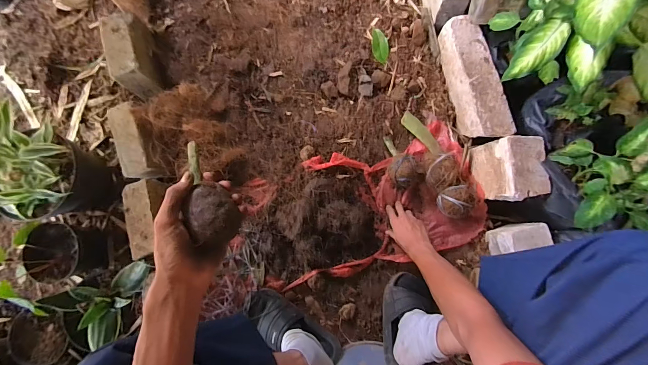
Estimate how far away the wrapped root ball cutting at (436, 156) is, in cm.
83.2
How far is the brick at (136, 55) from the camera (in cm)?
85.5
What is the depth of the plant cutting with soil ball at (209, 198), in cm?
38.3
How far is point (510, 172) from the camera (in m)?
0.697
